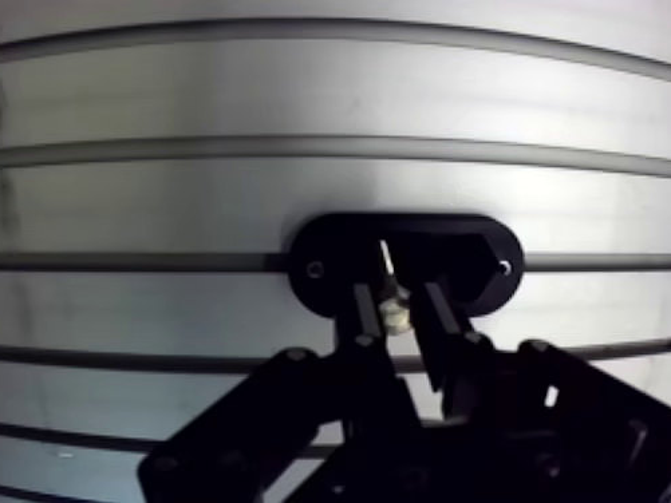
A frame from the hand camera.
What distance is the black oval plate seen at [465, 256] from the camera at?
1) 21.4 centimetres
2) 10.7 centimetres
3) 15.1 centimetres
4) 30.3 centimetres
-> 1)
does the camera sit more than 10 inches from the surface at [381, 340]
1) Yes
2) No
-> 2)
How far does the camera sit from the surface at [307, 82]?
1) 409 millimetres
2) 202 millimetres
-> 2)
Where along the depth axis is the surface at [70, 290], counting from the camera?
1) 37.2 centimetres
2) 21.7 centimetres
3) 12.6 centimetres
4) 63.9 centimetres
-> 2)
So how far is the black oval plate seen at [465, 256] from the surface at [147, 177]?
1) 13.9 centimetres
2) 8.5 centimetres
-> 1)
